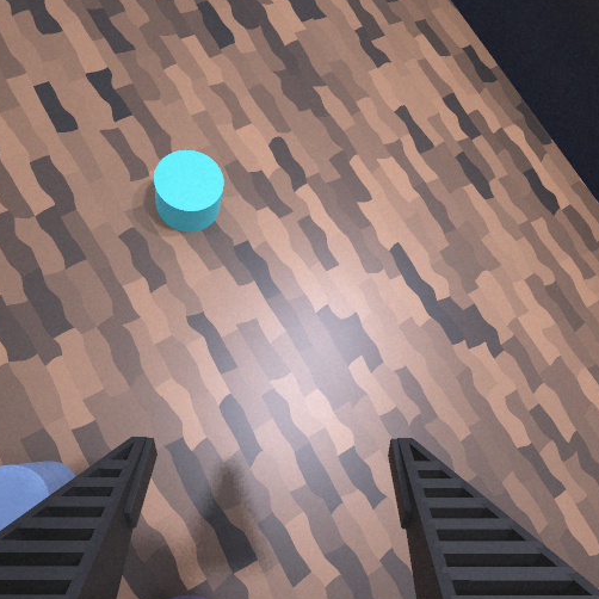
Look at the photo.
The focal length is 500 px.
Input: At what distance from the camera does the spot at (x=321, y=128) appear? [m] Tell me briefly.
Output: Estimated at 0.344 m.
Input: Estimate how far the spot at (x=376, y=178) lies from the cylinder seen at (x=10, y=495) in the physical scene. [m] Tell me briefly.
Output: About 0.274 m.
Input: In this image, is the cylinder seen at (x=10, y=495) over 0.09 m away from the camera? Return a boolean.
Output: True
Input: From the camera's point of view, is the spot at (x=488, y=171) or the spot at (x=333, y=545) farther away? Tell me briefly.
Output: I'd go with the spot at (x=488, y=171).
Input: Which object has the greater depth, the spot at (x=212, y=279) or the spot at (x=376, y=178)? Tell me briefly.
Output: The farther one is the spot at (x=376, y=178).
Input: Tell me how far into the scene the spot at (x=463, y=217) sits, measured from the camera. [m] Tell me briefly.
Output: I'd say 0.350 m.
